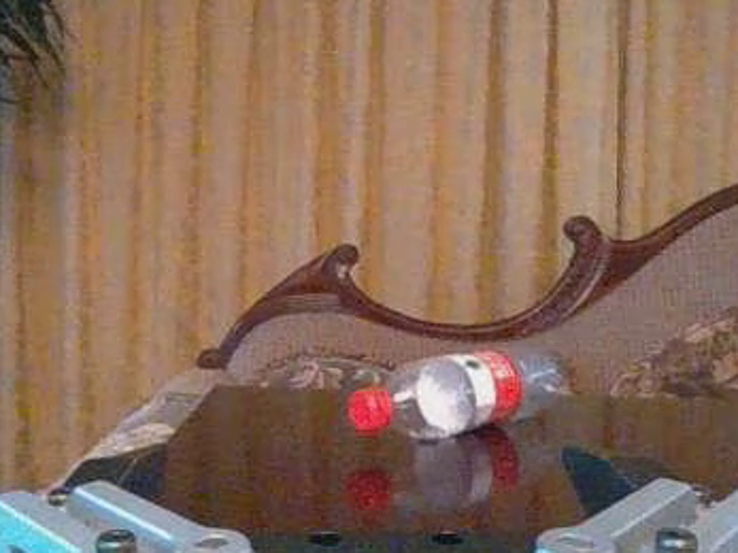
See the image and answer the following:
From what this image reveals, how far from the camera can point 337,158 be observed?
249.0cm

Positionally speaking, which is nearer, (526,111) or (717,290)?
(717,290)

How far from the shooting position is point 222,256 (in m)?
2.533

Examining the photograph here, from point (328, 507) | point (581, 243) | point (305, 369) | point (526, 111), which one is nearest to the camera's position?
point (328, 507)

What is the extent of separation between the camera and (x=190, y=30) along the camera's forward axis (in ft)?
8.095

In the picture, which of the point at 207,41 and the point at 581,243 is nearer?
the point at 581,243

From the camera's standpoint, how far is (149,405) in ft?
5.397

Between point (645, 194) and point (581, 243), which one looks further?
point (645, 194)

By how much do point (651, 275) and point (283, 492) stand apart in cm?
163.1

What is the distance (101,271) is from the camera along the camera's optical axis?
2.525 metres

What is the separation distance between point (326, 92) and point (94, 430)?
1.243 meters

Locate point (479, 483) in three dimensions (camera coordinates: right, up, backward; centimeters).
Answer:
(7.3, -13.8, -56.3)

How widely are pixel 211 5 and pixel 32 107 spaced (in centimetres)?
62.1

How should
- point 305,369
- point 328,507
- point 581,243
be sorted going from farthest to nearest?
point 581,243
point 305,369
point 328,507

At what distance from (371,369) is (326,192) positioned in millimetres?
864

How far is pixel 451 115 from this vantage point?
249.0 centimetres

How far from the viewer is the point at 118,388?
2.552 m

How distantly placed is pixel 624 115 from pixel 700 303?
2.602 feet

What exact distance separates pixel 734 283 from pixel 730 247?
0.298ft

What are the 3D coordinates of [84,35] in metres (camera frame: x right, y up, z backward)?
(-0.856, 0.726, -2.459)

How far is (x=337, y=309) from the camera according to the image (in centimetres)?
198.5

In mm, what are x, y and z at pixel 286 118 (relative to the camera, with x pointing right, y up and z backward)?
(-249, 472, -2482)

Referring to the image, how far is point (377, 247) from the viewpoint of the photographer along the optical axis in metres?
2.511
